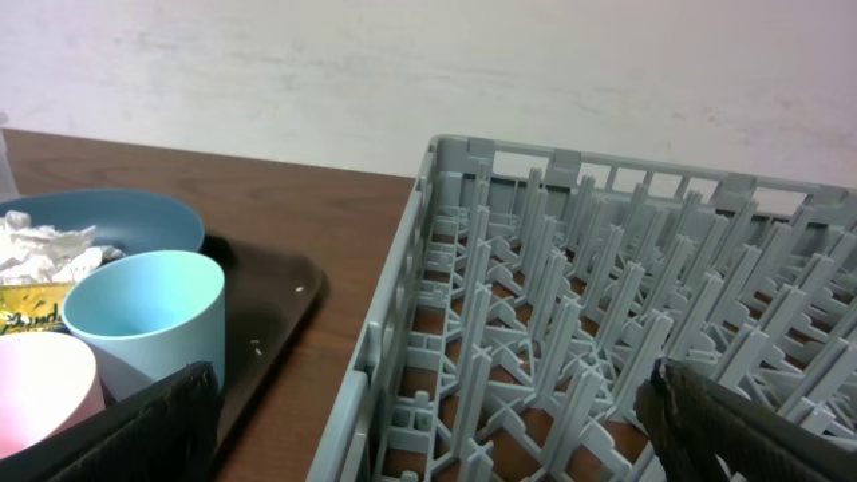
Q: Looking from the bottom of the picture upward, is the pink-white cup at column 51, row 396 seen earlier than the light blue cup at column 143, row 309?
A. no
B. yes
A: B
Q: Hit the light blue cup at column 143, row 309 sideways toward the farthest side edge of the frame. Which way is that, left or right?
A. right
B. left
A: A
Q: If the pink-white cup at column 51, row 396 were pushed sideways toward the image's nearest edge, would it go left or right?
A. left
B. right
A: A
